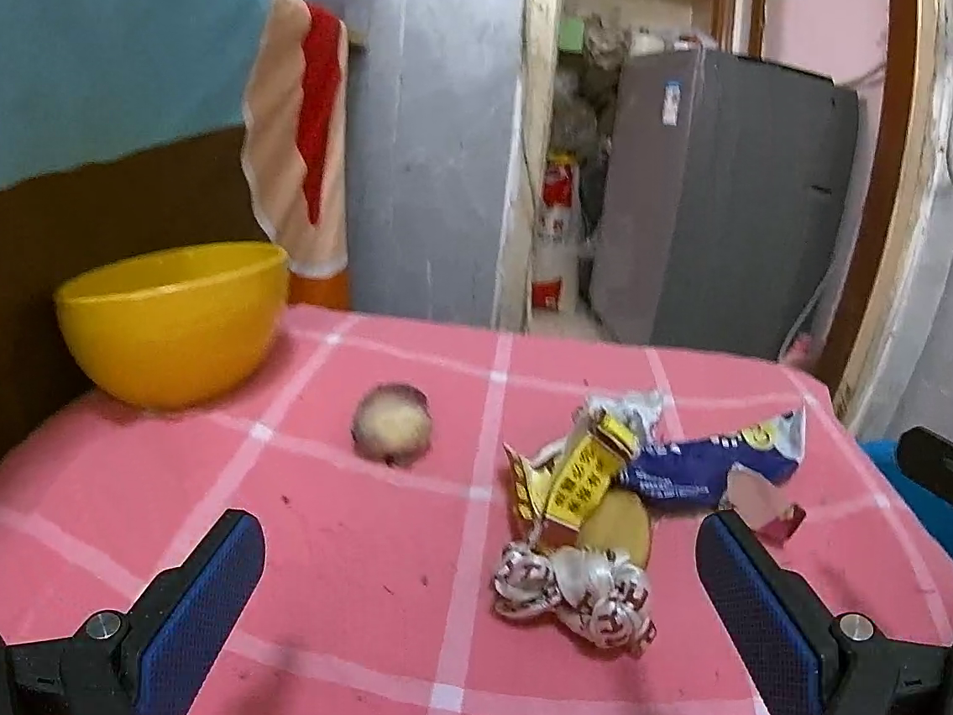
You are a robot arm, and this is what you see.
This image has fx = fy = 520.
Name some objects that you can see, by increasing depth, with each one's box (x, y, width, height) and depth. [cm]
brown white hair scrunchie: [493, 541, 162, 114]; 14.3 cm
yellow snack wrapper: [542, 409, 98, 125]; 19.1 cm
beige round object: [576, 488, 76, 80]; 19.2 cm
yellow bowl: [55, 242, 234, 168]; 20.2 cm
yellow snack wrapper: [503, 444, 49, 84]; 21.0 cm
dark blue wrapper: [616, 407, 190, 100]; 22.6 cm
beige round object: [352, 384, 80, 82]; 23.1 cm
gray refrigerator: [589, 47, 270, 312]; 97.5 cm

